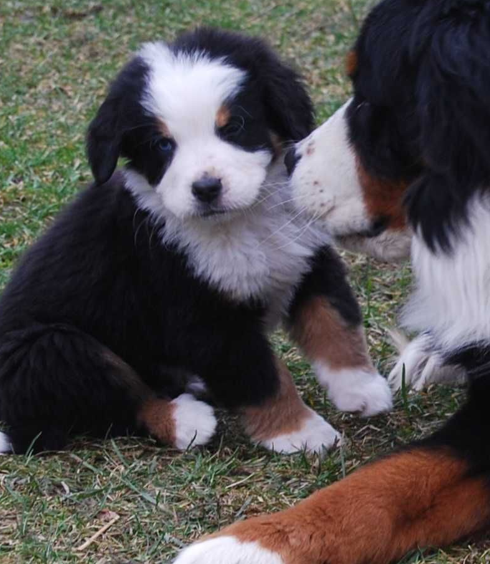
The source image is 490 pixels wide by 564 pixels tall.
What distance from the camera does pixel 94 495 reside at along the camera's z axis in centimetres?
311

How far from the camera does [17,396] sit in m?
3.39

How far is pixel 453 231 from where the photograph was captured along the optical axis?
2594 millimetres

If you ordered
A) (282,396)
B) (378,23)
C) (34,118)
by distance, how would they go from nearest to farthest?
(378,23) < (282,396) < (34,118)

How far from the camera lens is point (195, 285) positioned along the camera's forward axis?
3416 millimetres

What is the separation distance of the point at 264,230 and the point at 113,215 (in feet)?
1.45

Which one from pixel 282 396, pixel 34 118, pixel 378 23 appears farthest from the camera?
pixel 34 118

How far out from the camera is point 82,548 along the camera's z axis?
112 inches

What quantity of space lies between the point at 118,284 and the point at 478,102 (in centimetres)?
141

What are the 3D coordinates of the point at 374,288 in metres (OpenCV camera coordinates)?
(0.45, 0.02, 4.34)

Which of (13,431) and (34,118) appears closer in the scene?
(13,431)

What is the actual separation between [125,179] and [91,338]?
1.50 feet

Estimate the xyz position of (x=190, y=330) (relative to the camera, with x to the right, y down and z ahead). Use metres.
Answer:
(-0.15, 0.13, 3.42)

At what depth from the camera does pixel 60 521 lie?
2.97 metres

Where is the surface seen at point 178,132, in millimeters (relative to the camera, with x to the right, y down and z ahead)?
(-175, -393, 3334)

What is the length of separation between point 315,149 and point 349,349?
769 millimetres

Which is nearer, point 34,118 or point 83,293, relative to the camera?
point 83,293

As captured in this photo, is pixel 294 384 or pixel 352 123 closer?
pixel 352 123

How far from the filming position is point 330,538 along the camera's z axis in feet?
8.47

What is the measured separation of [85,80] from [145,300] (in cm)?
270

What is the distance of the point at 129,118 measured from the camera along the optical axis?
133 inches

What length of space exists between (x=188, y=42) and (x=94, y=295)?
29.3 inches

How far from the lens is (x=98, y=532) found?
290 centimetres
